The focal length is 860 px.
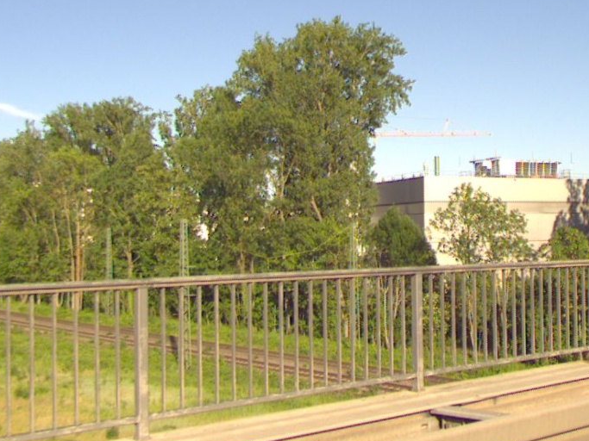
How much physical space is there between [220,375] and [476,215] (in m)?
24.4

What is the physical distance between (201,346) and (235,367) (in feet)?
53.7

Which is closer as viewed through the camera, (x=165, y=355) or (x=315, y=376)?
(x=315, y=376)

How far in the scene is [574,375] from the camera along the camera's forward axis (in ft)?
187

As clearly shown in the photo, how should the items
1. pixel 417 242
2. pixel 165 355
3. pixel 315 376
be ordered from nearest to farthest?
pixel 315 376 → pixel 165 355 → pixel 417 242

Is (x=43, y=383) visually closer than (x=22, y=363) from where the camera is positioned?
Yes

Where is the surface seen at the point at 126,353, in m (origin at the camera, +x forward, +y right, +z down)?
(70.51, -13.55, 10.37)

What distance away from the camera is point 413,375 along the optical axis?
200 ft

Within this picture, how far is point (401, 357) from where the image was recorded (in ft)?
224

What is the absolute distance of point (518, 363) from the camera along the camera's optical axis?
63.6 metres

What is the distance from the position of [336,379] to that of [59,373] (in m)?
19.9

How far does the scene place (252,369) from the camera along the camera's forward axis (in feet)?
206

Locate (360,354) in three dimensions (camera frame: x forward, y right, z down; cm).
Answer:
(7099, 551, 1072)

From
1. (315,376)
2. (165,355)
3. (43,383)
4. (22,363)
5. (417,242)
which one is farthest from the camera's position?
(417,242)

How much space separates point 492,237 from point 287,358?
63.3ft

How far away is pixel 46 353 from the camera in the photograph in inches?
2670

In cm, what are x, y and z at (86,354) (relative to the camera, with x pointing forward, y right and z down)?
(7148, -1694, 1059)

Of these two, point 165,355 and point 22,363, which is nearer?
point 22,363

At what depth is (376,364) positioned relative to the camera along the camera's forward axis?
66.7 m

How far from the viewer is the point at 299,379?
59.4m

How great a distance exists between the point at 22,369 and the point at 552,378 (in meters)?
37.9

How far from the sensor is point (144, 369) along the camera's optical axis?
6342 centimetres

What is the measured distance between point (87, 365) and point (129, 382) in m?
9.42
